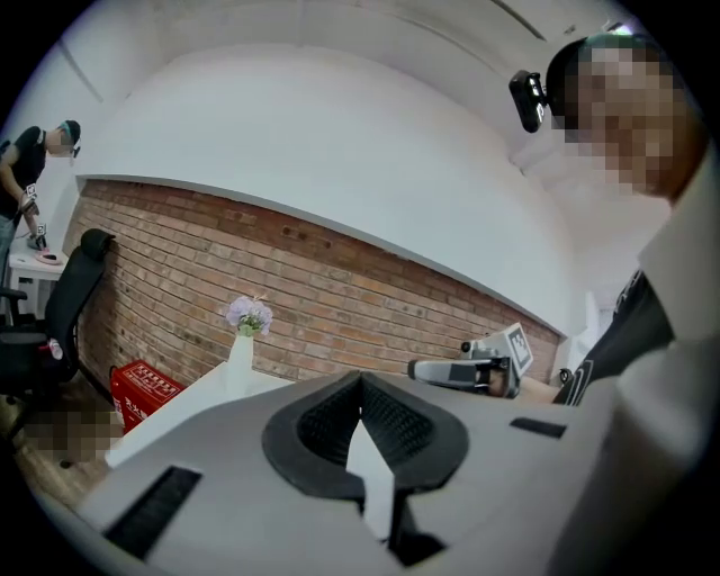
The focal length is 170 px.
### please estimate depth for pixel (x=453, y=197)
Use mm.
759 millimetres

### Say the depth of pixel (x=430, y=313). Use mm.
874 millimetres

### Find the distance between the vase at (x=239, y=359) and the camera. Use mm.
425 millimetres

